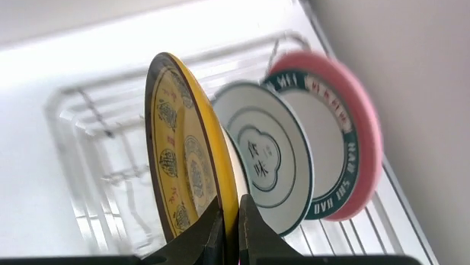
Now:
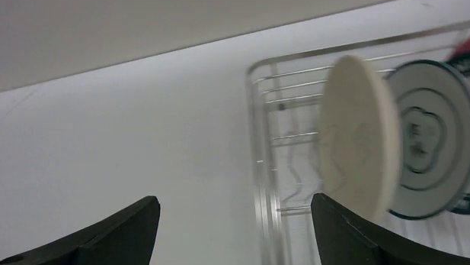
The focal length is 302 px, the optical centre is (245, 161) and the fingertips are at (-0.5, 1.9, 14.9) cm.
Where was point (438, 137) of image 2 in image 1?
[276, 156]
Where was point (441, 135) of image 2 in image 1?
[278, 155]
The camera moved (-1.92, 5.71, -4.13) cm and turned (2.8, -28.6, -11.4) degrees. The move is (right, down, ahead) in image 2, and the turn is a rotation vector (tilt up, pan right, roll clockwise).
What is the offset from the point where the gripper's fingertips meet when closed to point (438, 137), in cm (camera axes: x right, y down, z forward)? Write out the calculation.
Same point in image 1: (276, 156)
Lens distortion: small
With the camera's turn undone = (276, 156) rotated by (-2.8, 28.6, 11.4) degrees = (450, 196)
Shift in y = 196 − 137 = 59 px
Pixels from centre = 196 − 161 = 35 px
Depth = (focal length × move down − pixels from centre × move ahead) / shift = (302 × 5.71 − 35 × (-4.13)) / 59 = (1724.42 − (-144.55)) / 59 = 1868.97 / 59 = 31.7 cm
Right of the camera ≈ 20.5 cm
Down from the camera ≈ -2.6 cm
Offset = (right, down, depth) − fingertips = (20.5, -2.6, 31.7) − (-0.5, 1.9, 14.9) = (21.0, -4.5, 16.8) cm
Is that point where the fingertips would close? no
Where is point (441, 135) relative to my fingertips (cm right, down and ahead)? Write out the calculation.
Same point in image 1: (278, 155)
Lens distortion: small
With the camera's turn undone = (278, 155) rotated by (-2.8, 28.6, 11.4) degrees = (453, 196)
Shift in y = 196 − 135 = 61 px
Pixels from centre = 196 − 161 = 35 px
Depth = (focal length × move down − pixels from centre × move ahead) / shift = (302 × 5.71 − 35 × (-4.13)) / 61 = (1724.42 − (-144.55)) / 61 = 1868.97 / 61 = 30.6 cm
Right of the camera ≈ 20.2 cm
Down from the camera ≈ -2.7 cm
Offset = (right, down, depth) − fingertips = (20.2, -2.7, 30.6) − (-0.5, 1.9, 14.9) = (20.7, -4.6, 15.7) cm
Is that point where the fingertips would close? no
